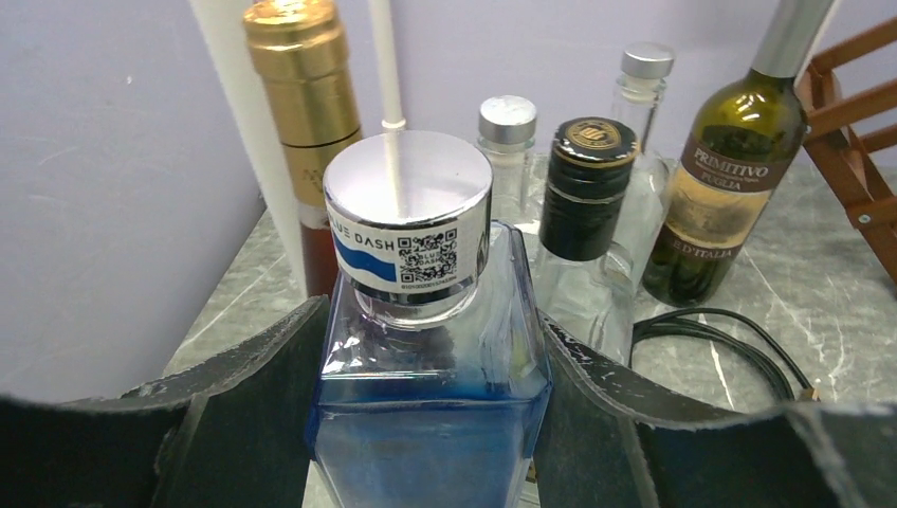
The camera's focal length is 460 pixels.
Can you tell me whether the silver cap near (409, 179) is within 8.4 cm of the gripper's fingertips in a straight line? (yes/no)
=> yes
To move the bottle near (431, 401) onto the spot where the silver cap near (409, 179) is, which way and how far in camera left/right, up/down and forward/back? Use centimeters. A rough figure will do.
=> left by 0 cm, up by 5 cm, back by 0 cm
